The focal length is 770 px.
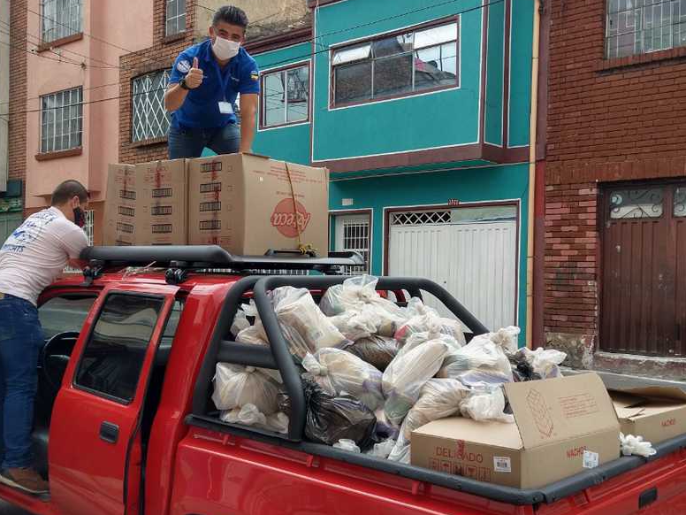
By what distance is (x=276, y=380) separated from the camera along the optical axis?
290cm

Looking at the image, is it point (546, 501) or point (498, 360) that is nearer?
point (546, 501)

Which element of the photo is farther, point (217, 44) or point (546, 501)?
point (217, 44)

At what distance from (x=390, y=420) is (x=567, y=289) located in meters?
8.89

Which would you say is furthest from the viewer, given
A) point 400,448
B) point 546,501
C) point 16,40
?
point 16,40

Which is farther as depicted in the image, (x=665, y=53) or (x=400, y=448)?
(x=665, y=53)

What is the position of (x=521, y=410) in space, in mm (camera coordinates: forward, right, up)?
(2190, 506, -434)

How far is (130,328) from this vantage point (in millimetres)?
3278

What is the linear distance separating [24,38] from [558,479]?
2251 cm

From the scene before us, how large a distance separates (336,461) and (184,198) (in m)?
1.95

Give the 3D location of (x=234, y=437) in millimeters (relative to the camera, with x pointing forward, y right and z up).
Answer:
(2711, -385, -639)

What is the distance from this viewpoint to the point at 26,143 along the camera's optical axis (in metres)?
21.3

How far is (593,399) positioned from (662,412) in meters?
0.56

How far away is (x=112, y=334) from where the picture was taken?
3.34 m

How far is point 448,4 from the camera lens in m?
12.2

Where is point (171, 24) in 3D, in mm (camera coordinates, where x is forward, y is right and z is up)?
(18046, -4035, 5458)

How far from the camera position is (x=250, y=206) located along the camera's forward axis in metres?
3.74

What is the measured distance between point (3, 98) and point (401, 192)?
14.2 meters

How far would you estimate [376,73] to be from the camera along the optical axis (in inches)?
524

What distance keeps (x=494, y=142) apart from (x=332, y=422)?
32.0 ft

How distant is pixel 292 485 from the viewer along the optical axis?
96.5 inches

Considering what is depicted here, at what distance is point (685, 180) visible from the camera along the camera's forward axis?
33.2 ft

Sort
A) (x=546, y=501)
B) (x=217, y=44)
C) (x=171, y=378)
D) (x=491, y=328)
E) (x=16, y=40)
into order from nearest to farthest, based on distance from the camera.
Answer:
(x=546, y=501) → (x=171, y=378) → (x=217, y=44) → (x=491, y=328) → (x=16, y=40)
